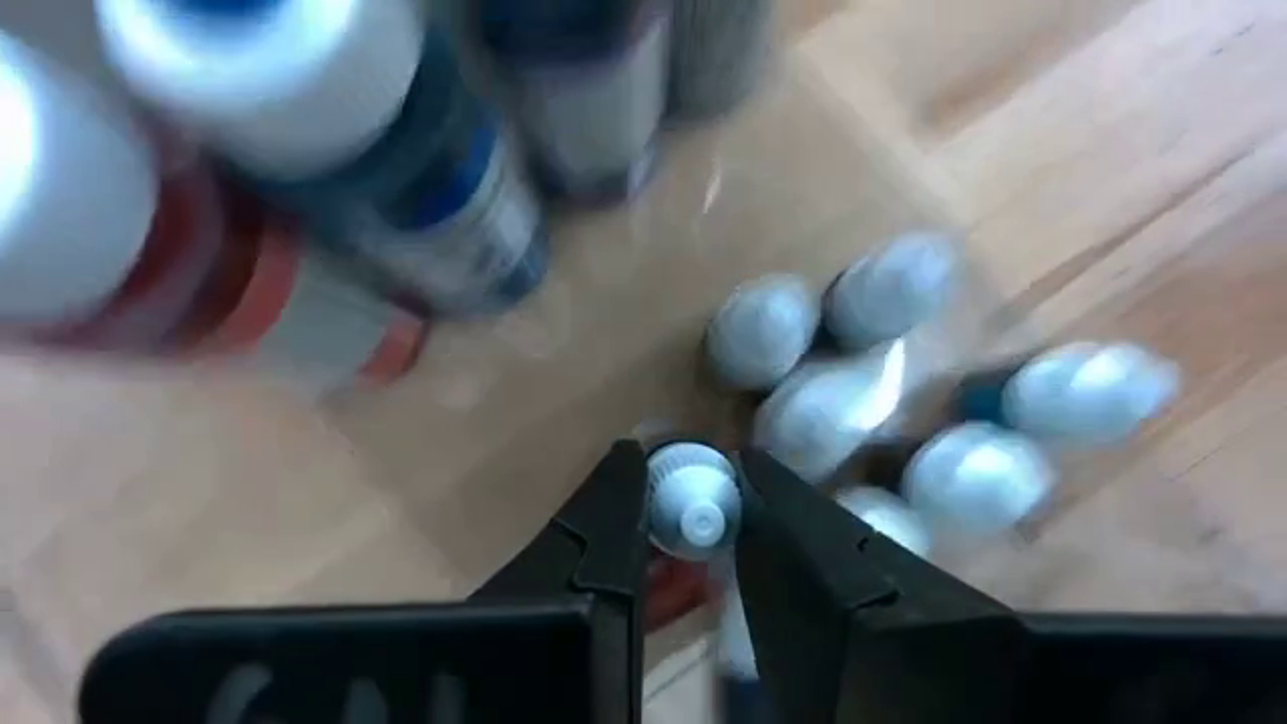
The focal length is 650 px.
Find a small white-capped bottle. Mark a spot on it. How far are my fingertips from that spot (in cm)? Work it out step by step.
Where the fingertips would meet: pixel (709, 482), depth ~ 11.0 cm
Small white-capped bottle: pixel (980, 475), depth ~ 11.2 cm
Forward = object depth - fingertip depth = 11.2 - 11.0 = 0.2 cm
Right of the fingertips ~ 4.7 cm
Down from the fingertips ~ -0.1 cm
Straight-line distance = sqrt(forward**2 + right**2 + down**2) = sqrt(0.2**2 + 4.7**2 + (-0.1)**2) = 4.7 cm
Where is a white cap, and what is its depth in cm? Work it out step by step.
Position in the image: (761, 330)
Edges: (727, 304), (799, 358)
Apparent span = sqrt((799 - 727)**2 + (358 - 304)**2) = 90 px
True span ~ 1.7 cm
Distance from the camera = focal length * true span / apparent span = 650 * 1.7 / 90 = 12.3 cm
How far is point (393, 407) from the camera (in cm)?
15.7
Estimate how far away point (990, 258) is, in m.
0.16
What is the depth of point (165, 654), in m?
0.04
